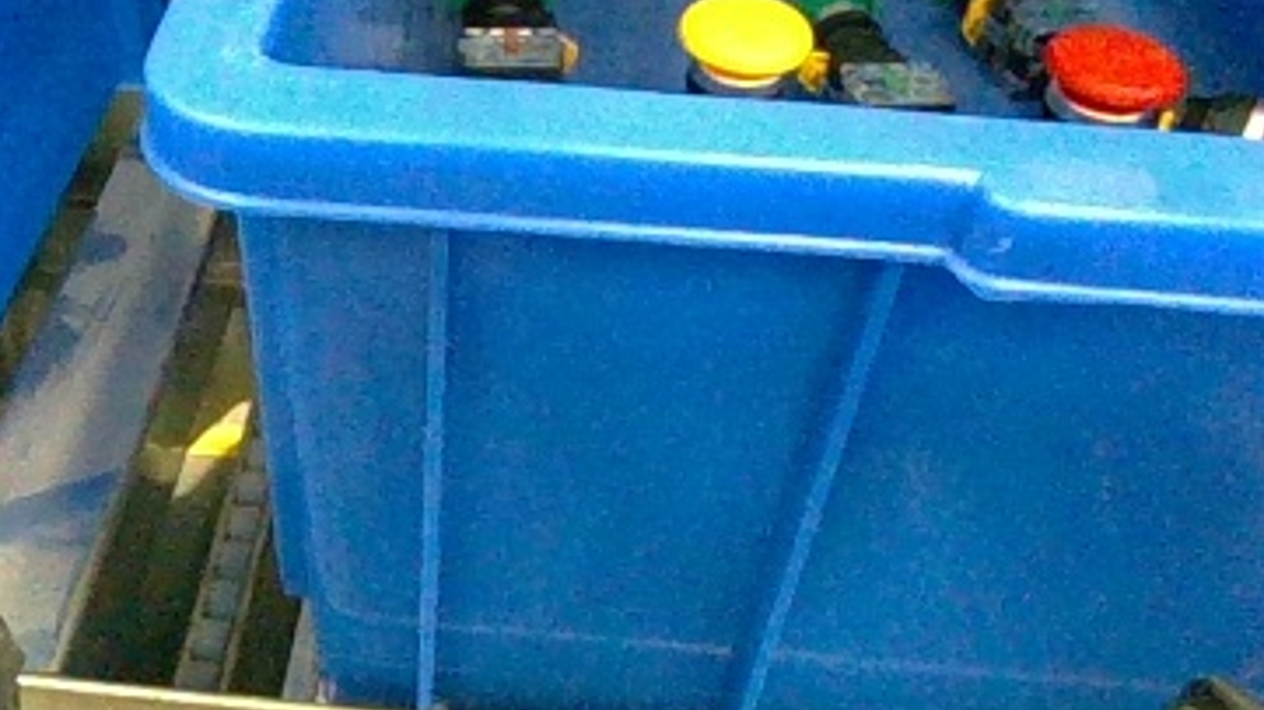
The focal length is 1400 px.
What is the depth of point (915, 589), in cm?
25.2
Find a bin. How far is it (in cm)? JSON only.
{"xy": [698, 414], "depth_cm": 22.5}
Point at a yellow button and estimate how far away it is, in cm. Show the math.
Position in the image: (747, 36)
Endpoints: (681, 34), (810, 34)
Apparent span = 810 - 681 = 129 px
Real span ≈ 4.1 cm
Distance from the camera = focal length × real span / apparent span = 1400 × 4.1 / 129 = 44.5 cm
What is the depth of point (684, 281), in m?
0.20
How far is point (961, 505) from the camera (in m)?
0.23
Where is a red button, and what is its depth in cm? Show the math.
Position in the image: (1111, 71)
Endpoints: (1048, 69), (1181, 69)
Apparent span = 1181 - 1048 = 133 px
Real span ≈ 4.0 cm
Distance from the camera = focal length × real span / apparent span = 1400 × 4.0 / 133 = 42.1 cm
